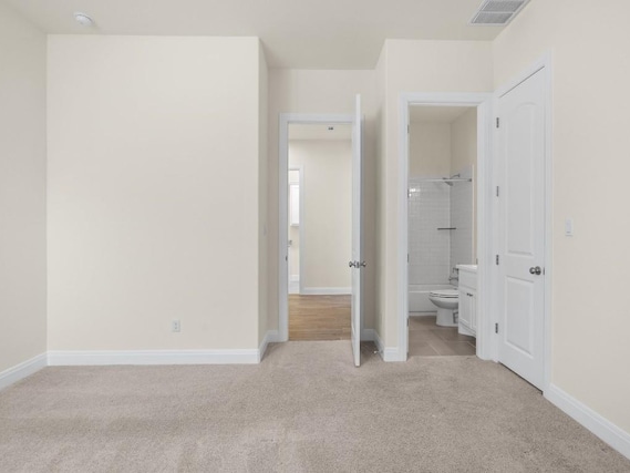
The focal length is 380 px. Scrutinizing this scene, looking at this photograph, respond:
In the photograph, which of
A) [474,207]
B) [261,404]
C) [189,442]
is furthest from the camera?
[474,207]

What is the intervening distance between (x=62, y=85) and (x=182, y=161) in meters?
1.14

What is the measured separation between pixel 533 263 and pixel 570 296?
41cm

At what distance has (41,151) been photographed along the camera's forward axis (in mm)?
3132

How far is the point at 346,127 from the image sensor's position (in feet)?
19.5

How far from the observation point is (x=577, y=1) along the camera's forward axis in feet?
7.25

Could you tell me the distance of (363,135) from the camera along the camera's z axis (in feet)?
12.9

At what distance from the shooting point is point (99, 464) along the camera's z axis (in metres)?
1.83

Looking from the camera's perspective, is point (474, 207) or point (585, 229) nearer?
point (585, 229)

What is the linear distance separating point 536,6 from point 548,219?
1.48 meters

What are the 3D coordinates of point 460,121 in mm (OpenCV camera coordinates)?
(1931, -1533, 4990)

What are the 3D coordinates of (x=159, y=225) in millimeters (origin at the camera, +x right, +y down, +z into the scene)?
(-1311, -94, 3249)

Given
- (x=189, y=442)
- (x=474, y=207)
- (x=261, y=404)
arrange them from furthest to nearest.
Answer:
1. (x=474, y=207)
2. (x=261, y=404)
3. (x=189, y=442)

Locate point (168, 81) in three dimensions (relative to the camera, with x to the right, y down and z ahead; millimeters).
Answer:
(-1237, -1314, 3249)

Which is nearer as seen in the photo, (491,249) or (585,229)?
(585,229)

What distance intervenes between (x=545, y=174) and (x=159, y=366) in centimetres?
328

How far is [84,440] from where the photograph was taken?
6.72ft

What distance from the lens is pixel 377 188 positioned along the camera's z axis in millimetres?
3816

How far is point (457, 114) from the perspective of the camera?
4.95 metres

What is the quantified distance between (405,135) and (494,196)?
90cm

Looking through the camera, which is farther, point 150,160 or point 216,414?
point 150,160

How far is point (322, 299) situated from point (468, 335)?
2.74 meters

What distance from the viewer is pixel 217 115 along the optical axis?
3.25 m
